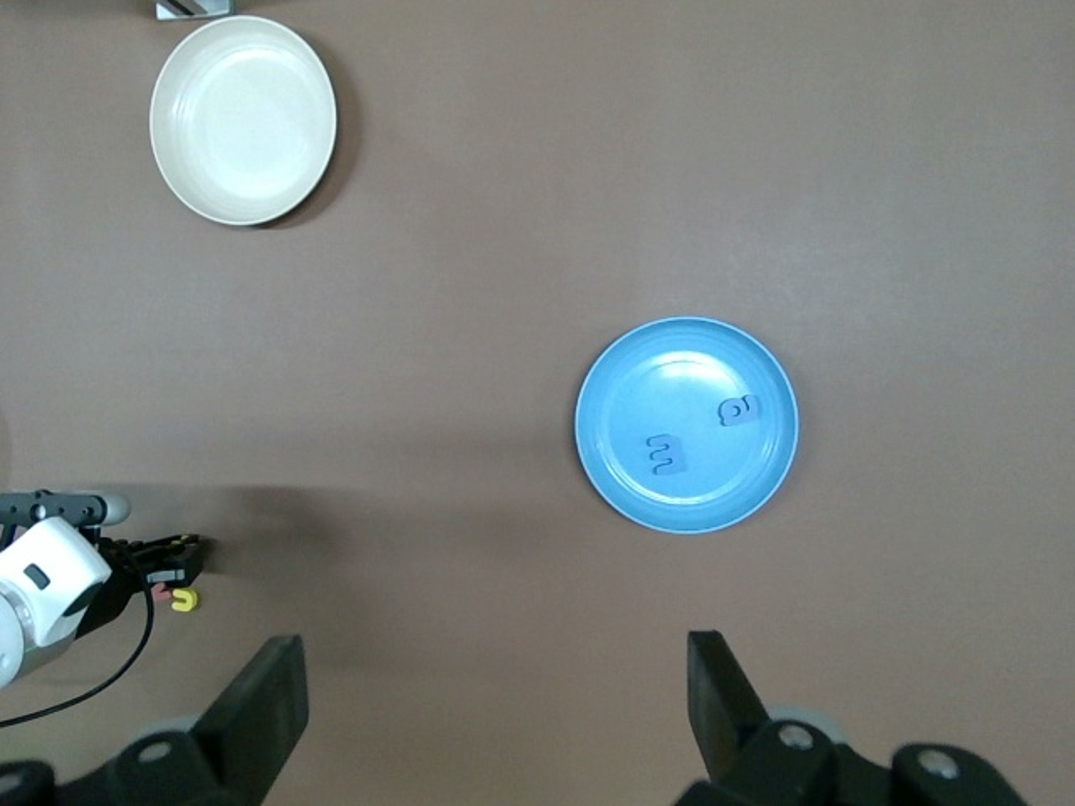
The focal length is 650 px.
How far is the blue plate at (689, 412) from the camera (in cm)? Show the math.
Physical size ≈ 19.7 cm
Edges: (576, 425), (798, 425)
Apparent size = 798 − 576 = 222 px
Distance = focal length × physical size / apparent size = 650 × 19.7 / 222 = 57.7 cm
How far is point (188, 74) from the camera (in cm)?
64.9
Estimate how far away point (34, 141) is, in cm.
69.4
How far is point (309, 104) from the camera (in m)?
0.63
